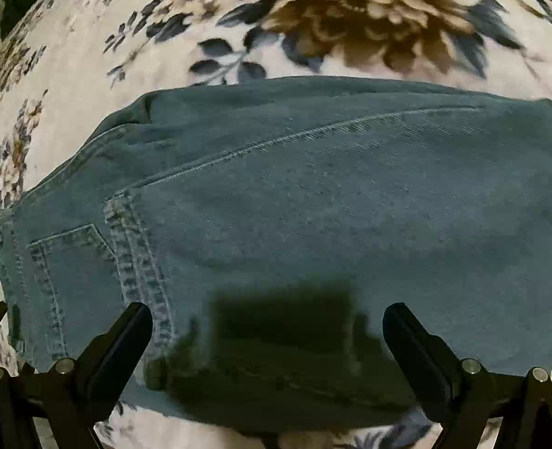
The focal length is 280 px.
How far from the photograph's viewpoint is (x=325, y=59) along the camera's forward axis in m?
0.19

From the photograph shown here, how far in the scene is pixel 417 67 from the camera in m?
0.17

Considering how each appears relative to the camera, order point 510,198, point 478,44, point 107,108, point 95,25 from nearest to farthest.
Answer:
point 510,198 < point 478,44 < point 107,108 < point 95,25

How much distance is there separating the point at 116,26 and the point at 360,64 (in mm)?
350

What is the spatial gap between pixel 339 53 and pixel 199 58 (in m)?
0.13

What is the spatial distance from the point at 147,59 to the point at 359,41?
21.7 centimetres

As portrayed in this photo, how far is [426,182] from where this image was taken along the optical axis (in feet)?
0.47

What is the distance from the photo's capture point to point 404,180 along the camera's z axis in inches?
5.75

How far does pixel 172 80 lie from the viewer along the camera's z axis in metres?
0.23

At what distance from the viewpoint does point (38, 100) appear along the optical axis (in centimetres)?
33.5

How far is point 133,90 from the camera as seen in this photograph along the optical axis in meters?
0.25

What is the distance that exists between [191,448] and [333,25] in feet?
1.27

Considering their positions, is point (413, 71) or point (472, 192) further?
point (413, 71)

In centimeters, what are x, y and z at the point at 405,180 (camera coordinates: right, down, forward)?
(7.2, -2.4, 14.6)

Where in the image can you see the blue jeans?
[315, 206]

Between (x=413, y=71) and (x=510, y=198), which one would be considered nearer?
(x=510, y=198)

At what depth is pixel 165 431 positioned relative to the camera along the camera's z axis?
0.20 m

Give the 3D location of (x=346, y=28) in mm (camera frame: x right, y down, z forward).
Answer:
(59, -160, 188)
